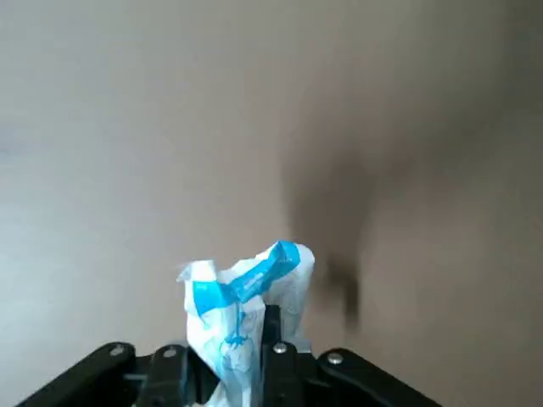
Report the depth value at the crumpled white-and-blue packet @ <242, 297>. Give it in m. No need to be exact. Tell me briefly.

I'd say 0.11 meters.

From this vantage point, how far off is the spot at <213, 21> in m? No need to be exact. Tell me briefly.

About 0.17 meters from the camera.

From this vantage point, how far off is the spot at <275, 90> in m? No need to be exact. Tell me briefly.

0.18 meters, roughly.

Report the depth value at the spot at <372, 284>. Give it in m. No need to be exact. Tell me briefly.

Roughly 0.21 meters.

